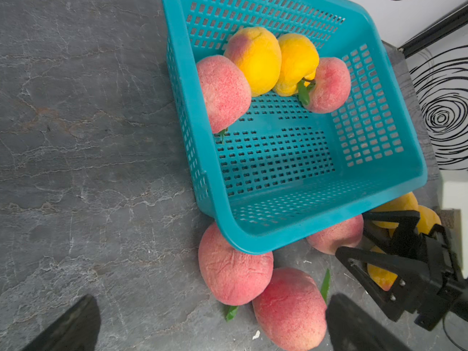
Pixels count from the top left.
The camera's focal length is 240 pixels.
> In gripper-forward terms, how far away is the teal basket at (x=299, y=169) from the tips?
10 inches
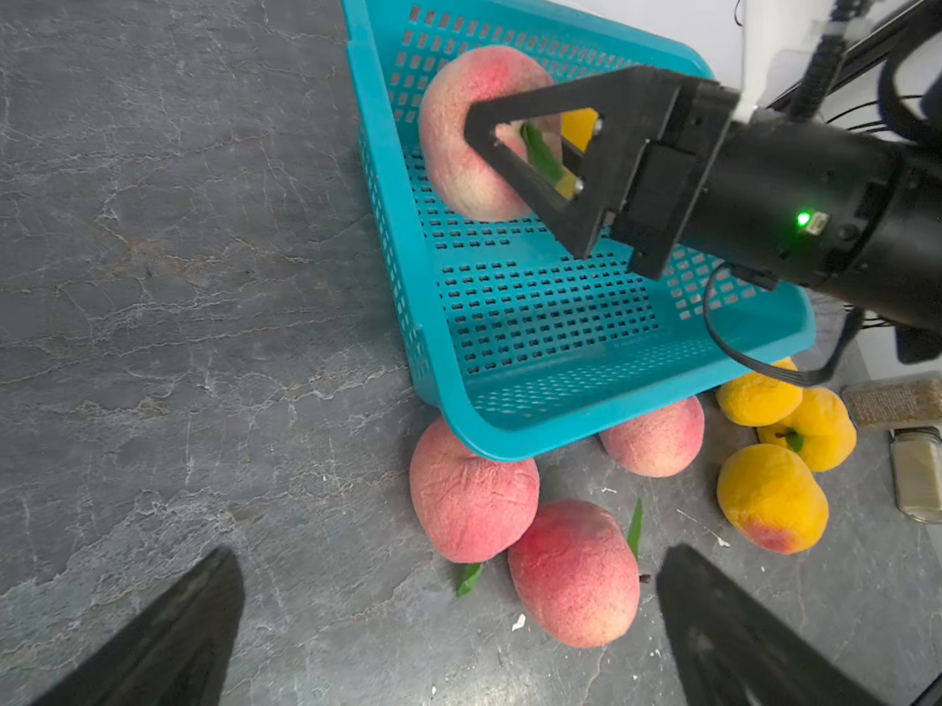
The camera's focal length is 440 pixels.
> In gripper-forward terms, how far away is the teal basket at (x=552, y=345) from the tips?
10 inches
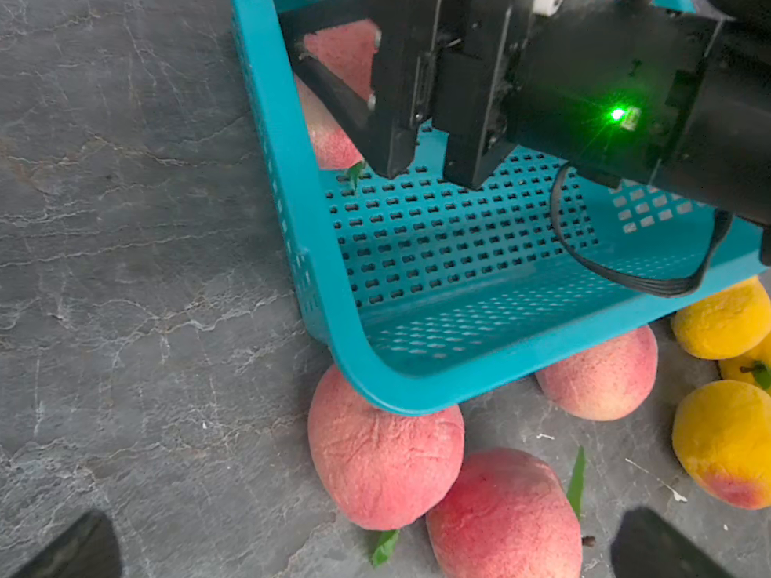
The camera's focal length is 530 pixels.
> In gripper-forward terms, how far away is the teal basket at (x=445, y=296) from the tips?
9 inches
